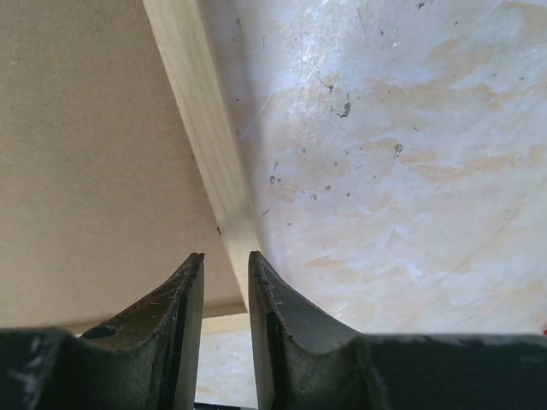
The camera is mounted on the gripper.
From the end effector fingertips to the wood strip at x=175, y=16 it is three inches.
